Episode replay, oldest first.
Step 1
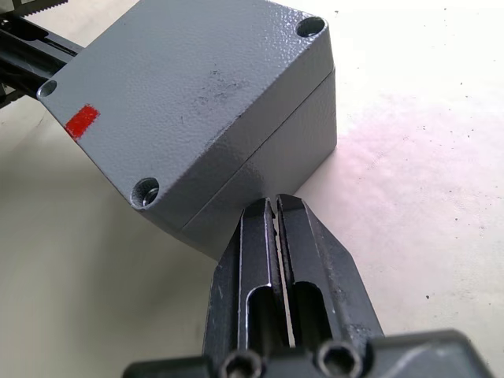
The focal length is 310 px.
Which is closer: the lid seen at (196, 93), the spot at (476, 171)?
lid seen at (196, 93)
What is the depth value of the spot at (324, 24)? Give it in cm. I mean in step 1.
7.9
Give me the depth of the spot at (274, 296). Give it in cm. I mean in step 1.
6.3
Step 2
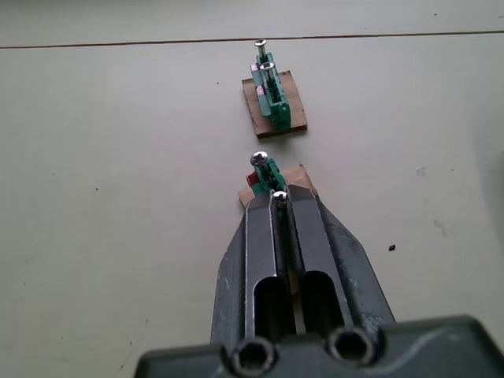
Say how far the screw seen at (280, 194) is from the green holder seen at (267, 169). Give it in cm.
1.6
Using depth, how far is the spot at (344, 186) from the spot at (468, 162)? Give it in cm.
5.0
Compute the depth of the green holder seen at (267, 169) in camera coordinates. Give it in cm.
11.1
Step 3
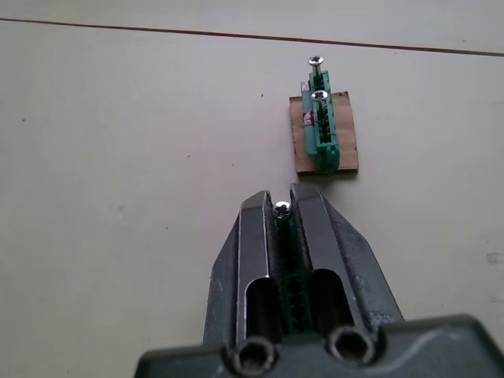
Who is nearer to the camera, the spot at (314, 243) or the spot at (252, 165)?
spot at (314, 243)
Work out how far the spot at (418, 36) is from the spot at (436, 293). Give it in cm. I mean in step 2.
14.2
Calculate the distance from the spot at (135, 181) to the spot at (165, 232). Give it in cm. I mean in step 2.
3.5
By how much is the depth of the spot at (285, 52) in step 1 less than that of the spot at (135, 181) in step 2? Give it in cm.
6.7
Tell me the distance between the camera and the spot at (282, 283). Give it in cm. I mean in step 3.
7.4
